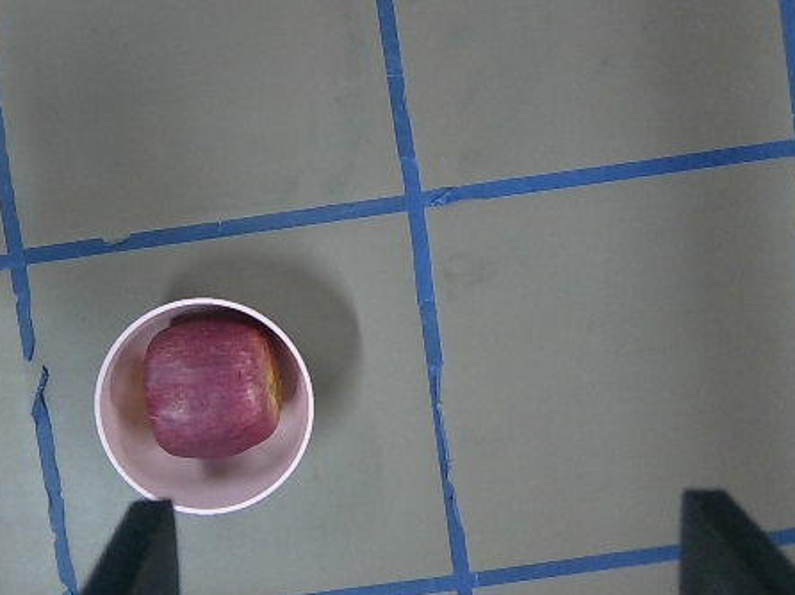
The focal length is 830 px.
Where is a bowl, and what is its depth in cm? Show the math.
Position in the image: (221, 485)
Edge pixels: (95, 406), (312, 406)
Size in pixels = 312 - 95 = 217 px
Physical size ≈ 12.5 cm
Depth = focal length × physical size / size in pixels = 830 × 12.5 / 217 = 47.8 cm
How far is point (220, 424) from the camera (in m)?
0.461
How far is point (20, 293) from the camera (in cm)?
50.8
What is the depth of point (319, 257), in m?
0.507
